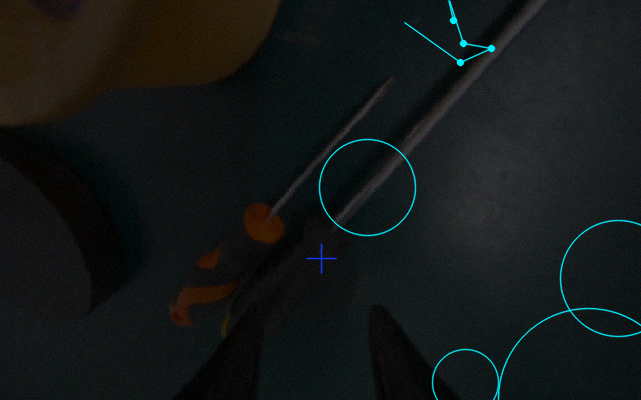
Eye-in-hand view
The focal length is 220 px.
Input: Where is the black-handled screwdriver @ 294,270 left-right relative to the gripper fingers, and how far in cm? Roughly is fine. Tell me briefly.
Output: Best guess: 1cm to the left.
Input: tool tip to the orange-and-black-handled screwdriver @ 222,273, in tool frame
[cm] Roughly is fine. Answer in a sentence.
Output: That's 5cm to the left, 1cm up and 2cm forward.
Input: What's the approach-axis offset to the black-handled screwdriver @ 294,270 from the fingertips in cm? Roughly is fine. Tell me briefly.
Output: 1cm from the fingertips.
